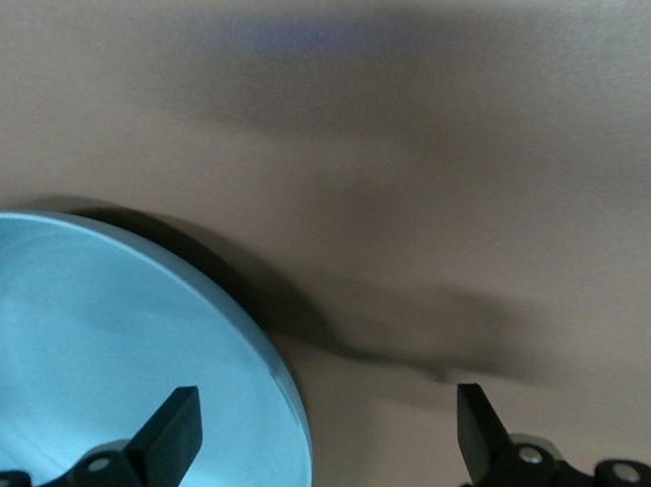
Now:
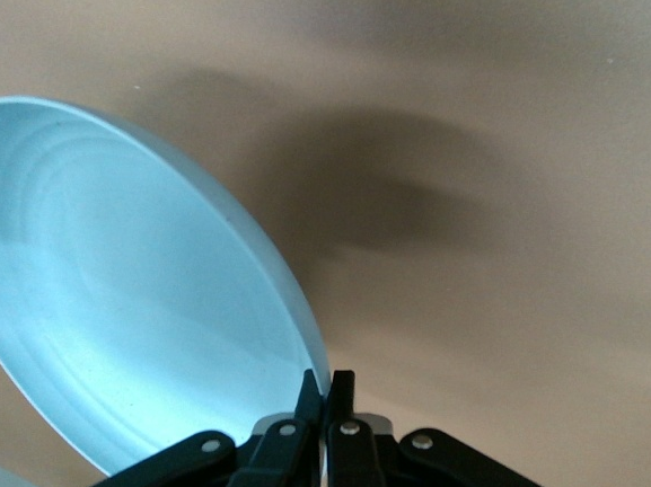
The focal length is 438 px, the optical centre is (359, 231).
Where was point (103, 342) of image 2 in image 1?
out of view
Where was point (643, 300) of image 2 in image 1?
[595, 336]
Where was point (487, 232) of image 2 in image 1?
[376, 255]
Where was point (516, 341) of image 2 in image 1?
[433, 407]
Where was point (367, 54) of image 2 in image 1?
out of view
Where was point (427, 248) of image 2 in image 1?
[297, 284]
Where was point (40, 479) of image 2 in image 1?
out of view
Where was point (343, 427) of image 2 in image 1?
on the gripper
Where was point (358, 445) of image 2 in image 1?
on the gripper
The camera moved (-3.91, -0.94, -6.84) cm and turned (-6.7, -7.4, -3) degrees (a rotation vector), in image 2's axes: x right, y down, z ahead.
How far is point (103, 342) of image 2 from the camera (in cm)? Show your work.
In image 1: out of view, so can't triangulate
Depth by eye ≈ 22.0 cm
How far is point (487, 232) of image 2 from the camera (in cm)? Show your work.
In image 1: (376, 255)
Lens distortion: small
Without the rotation = (376, 255) rotated by (6.7, 7.4, 3) degrees = (433, 206)
Parallax in x = 433 − 487 = -54 px
Pixels from centre = 433 − 359 = 74 px
Depth = (focal length × move right − pixels from centre × move ahead) / parallax = (438 × (-3.91) − 74 × (-6.84)) / (-54) = (-1712.58 − (-506.16)) / (-54) = -1206.42 / (-54) = 22.3 cm
